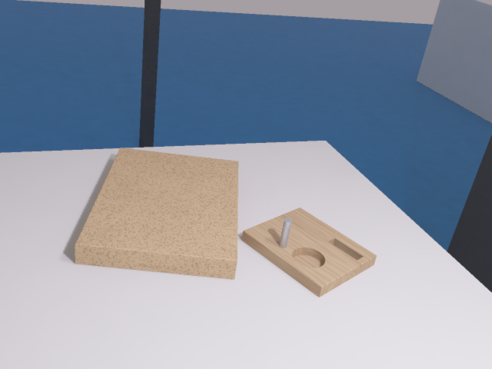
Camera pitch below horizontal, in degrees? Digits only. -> 29
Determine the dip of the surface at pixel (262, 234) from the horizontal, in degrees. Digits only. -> 0
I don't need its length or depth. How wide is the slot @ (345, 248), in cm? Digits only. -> 1.1
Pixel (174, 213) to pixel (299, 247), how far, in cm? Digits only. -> 13.1
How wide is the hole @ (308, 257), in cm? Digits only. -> 3.3
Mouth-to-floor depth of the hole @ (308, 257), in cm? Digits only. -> 1.0
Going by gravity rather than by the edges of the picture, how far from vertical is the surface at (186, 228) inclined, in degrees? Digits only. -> 90
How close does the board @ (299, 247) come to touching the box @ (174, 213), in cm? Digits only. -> 0.7
